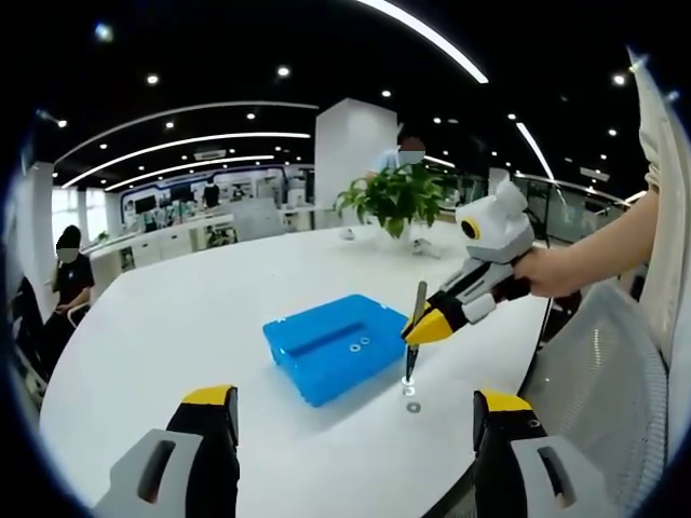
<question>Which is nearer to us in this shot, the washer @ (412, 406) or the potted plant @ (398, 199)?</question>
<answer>The washer</answer>
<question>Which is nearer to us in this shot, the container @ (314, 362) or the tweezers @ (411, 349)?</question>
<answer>The tweezers</answer>
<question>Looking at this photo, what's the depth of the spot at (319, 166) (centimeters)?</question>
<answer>328.7 centimeters</answer>
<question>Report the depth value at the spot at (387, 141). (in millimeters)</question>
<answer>2905 millimeters</answer>
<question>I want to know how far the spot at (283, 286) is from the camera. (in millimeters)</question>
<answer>530 millimeters</answer>
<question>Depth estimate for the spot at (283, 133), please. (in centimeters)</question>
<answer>383.3 centimeters</answer>
